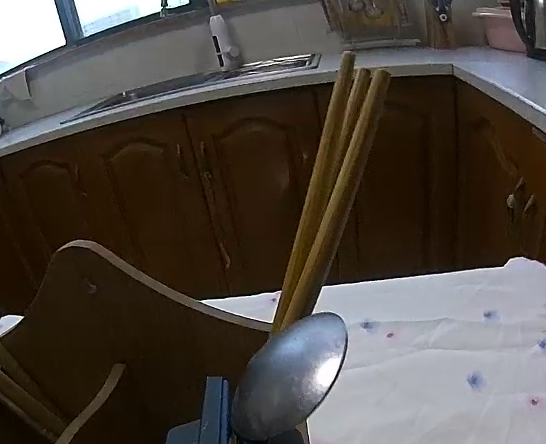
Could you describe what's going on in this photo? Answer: This is a kitchen seen from a camera close to a table with a patterned cover. Some utensils stand upright in the foreground beside a curved brown wooden piece. Behind them, a run of cabinets sits under a pale countertop with a sink, and daylight comes in through a window.
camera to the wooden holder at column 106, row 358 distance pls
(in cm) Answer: 15.4 centimetres
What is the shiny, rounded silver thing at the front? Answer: A metal spoon
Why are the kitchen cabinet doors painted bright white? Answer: They aren't white; the cabinet doors are brown.
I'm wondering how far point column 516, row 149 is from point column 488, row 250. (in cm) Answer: 29.3 centimetres
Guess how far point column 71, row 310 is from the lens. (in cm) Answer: 15.0 centimetres
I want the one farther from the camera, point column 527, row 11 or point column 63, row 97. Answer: point column 63, row 97
